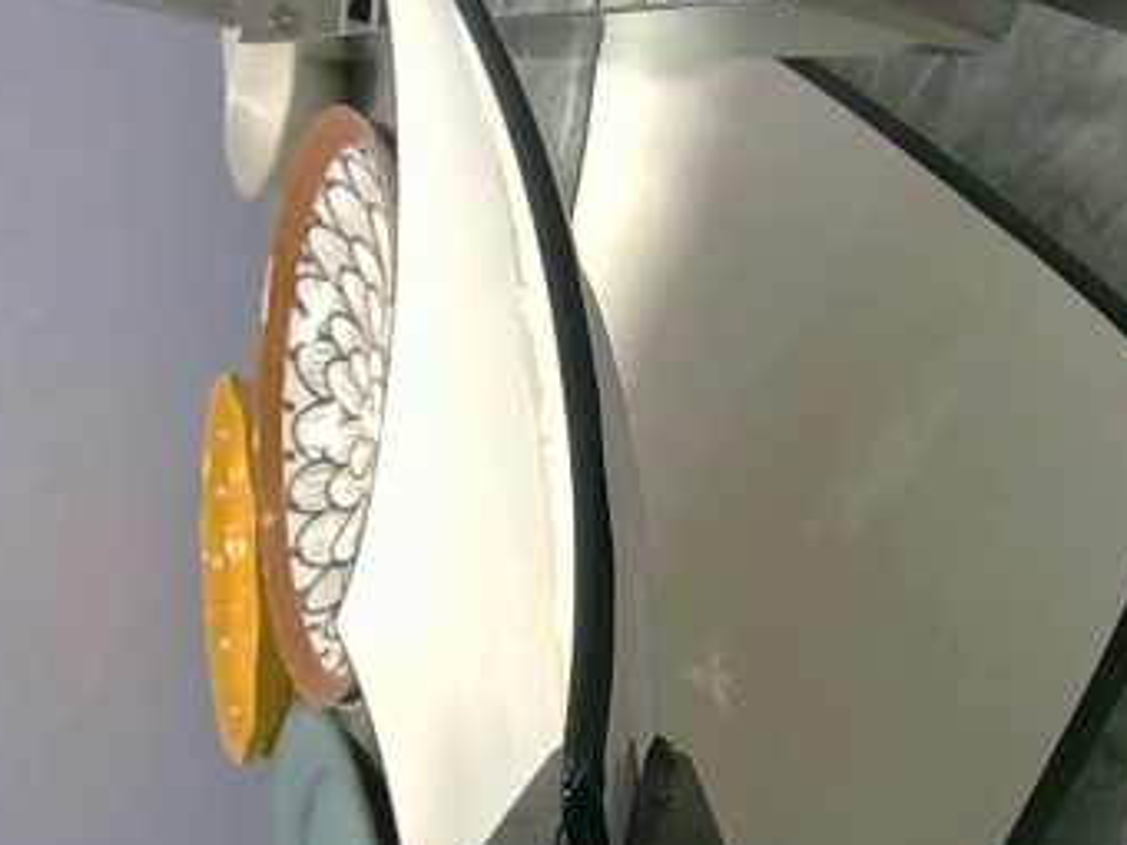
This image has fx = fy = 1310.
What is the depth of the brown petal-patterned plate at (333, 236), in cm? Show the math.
Actual size ≈ 20.6 cm
Edges: (301, 692), (340, 107)
Size in pixels = sqrt((340 - 301)^2 + (692 - 107)^2) = 586 px
Depth = focal length * actual size / size in pixels = 1310 * 20.6 / 586 = 46.1 cm
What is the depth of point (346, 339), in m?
0.513
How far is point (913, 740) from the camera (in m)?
0.229
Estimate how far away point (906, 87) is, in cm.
24.5
